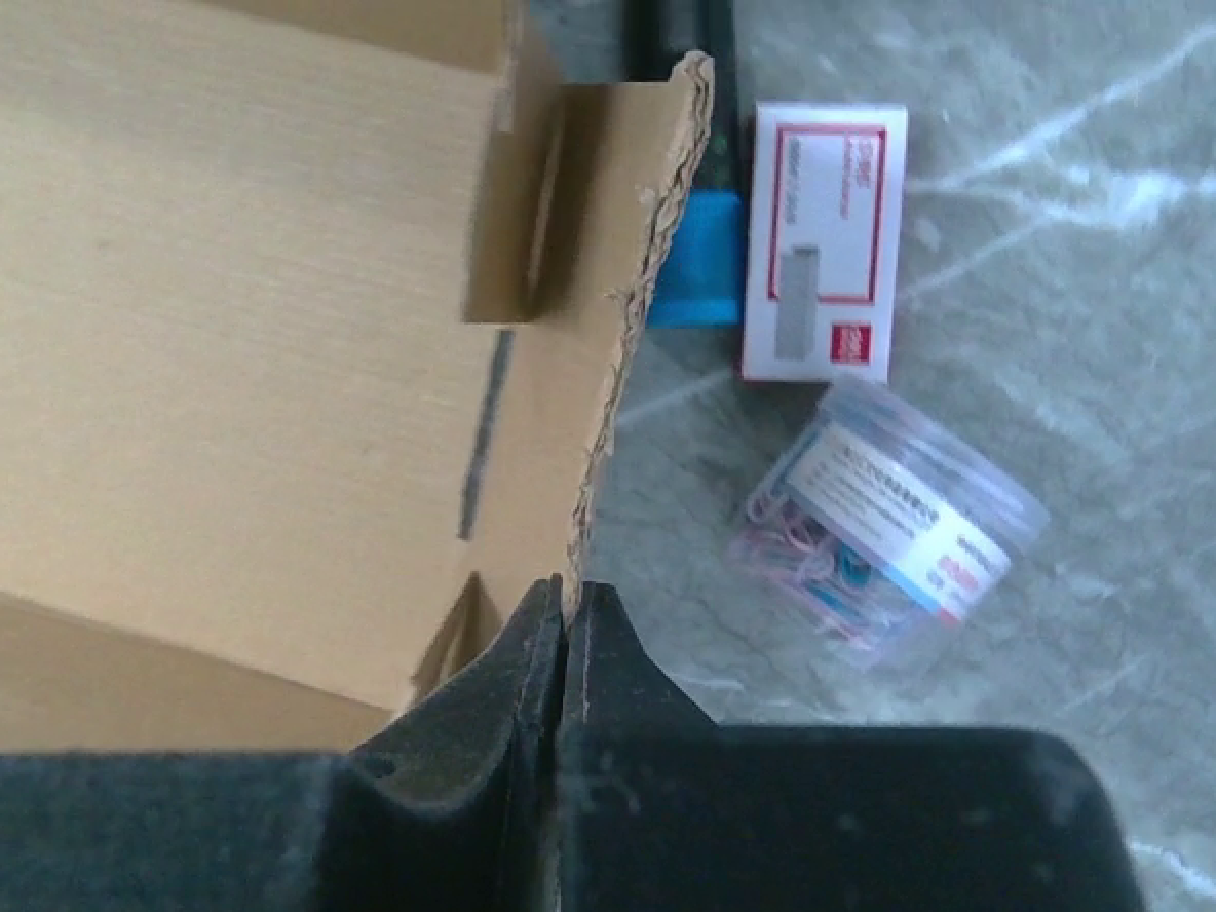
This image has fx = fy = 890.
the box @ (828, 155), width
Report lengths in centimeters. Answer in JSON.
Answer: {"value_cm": 4}
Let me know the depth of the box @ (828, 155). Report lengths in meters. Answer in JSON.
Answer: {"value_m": 0.22}
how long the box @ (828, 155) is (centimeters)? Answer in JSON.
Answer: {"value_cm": 7}
